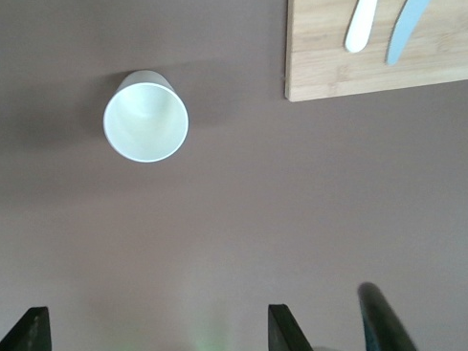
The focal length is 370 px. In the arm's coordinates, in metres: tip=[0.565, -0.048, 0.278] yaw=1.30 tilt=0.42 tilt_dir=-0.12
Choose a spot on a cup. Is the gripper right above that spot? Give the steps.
Cup: at (145, 121)
Where the gripper would land: (152, 103)
Offset right in the picture ≈ -0.008 m
Offset up in the picture ≈ -0.019 m
Picture right, in the arm's axes = (cos(yaw), sin(yaw)) = (cos(1.30), sin(1.30)) = (0.267, 0.964)
Picture up, in the arm's axes = (-sin(yaw), cos(yaw)) = (-0.964, 0.267)
Move = offset right * picture right + offset up * picture up = -0.008 * (0.267, 0.964) + (-0.019) * (-0.964, 0.267) = (0.016, -0.013) m
New position = tip + move = (0.565, -0.048) + (0.016, -0.013) = (0.581, -0.061) m
Distance to move = sqrt(0.016^2 + (-0.013)^2) = 0.021 m
Lined up (within 0.02 m)? 0.021 >= 0.02, so no
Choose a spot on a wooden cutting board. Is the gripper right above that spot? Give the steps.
Wooden cutting board: at (445, 50)
Where the gripper would land: (152, 103)
Offset right in the picture ≈ 0.316 m
Offset up in the picture ≈ 0.050 m
Picture right, in the arm's axes = (cos(yaw), sin(yaw)) = (cos(1.30), sin(1.30)) = (0.267, 0.964)
Picture up, in the arm's axes = (-sin(yaw), cos(yaw)) = (-0.964, 0.267)
Move = offset right * picture right + offset up * picture up = 0.316 * (0.267, 0.964) + 0.050 * (-0.964, 0.267) = (0.036, 0.318) m
New position = tip + move = (0.565, -0.048) + (0.036, 0.318) = (0.601, 0.270) m
Distance to move = sqrt(0.036^2 + 0.318^2) = 0.320 m
Lined up (within 0.02 m)? 0.320 >= 0.02, so no
